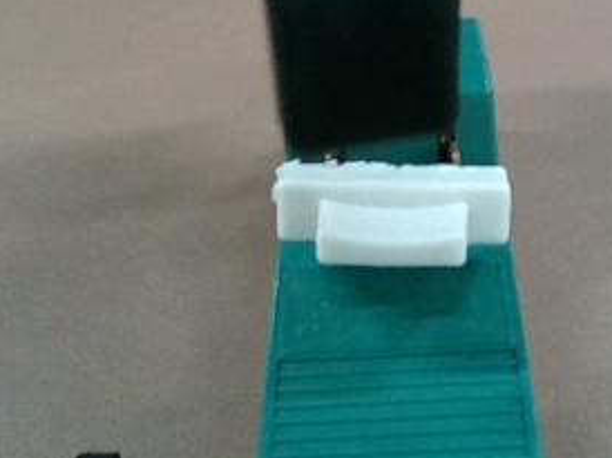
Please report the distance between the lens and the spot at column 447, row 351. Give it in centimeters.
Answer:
The depth is 14.2 centimeters.
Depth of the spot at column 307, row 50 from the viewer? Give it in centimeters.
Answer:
That's 12.7 centimeters.
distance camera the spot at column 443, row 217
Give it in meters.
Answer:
Estimated at 0.135 meters.
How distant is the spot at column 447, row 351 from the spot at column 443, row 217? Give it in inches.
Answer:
Estimated: 0.9 inches.
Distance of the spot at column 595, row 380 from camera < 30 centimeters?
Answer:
Yes
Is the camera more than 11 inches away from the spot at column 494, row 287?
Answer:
No
